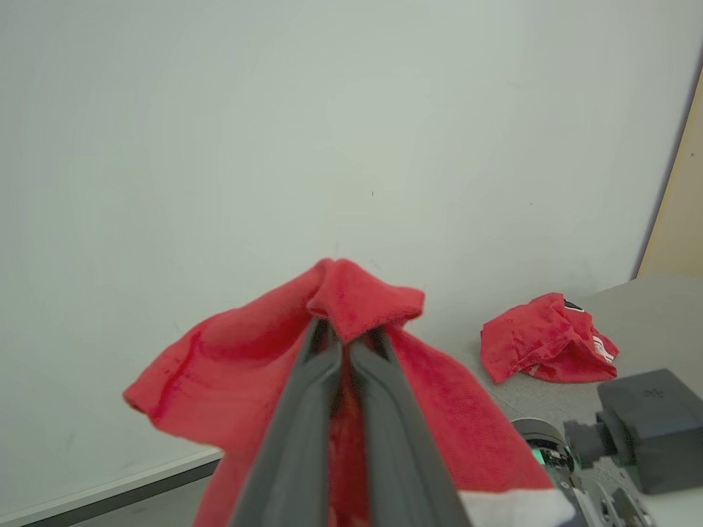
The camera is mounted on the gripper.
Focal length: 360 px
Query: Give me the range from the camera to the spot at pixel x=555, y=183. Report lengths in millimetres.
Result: 1077mm
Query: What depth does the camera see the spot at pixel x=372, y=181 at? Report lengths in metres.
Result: 0.754m
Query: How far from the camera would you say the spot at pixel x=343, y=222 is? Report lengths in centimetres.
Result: 74.8cm
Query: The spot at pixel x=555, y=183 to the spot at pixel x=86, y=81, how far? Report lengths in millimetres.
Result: 1142mm
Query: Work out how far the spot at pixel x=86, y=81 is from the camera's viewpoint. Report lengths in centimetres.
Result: 47.0cm
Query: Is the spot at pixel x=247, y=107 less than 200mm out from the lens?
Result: no
